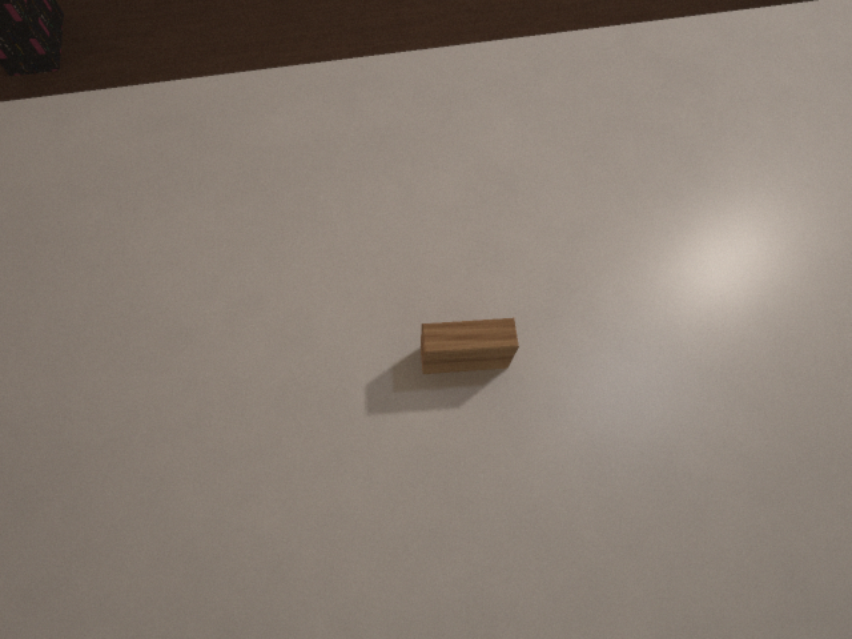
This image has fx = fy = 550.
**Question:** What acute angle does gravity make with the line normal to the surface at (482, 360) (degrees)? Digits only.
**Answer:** 90

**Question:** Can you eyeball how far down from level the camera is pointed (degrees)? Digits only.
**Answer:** 66

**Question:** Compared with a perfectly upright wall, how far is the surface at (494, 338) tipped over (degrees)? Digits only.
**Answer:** 90

